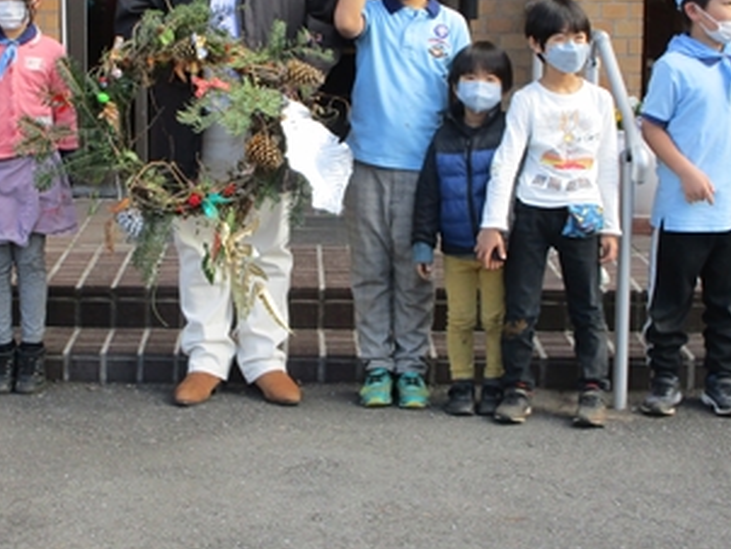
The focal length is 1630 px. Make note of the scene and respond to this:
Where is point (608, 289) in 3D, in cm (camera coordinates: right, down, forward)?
(98, 6, 667)

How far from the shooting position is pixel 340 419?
6.01 m

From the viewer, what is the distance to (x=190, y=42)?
18.3ft

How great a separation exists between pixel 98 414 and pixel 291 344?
93 cm

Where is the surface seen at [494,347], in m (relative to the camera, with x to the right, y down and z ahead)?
(0.48, 0.27, 6.11)

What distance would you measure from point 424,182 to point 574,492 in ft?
4.05

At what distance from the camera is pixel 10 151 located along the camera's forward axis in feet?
19.6

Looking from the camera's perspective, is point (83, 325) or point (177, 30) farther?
point (83, 325)

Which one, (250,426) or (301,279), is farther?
(301,279)

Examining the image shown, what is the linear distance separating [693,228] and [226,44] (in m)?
1.83

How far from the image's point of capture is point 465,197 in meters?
5.82

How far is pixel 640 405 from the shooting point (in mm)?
6276

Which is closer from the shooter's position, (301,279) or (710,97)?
(710,97)

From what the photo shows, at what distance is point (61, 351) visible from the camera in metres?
6.49

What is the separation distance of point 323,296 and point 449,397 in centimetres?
97

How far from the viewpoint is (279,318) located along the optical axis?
600 centimetres

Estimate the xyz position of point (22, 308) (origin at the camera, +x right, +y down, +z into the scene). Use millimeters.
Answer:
(-1308, 130, 6198)

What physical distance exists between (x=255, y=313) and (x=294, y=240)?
1968mm

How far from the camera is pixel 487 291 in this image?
597 cm

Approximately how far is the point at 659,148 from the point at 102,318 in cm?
244

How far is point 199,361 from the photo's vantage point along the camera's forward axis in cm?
617
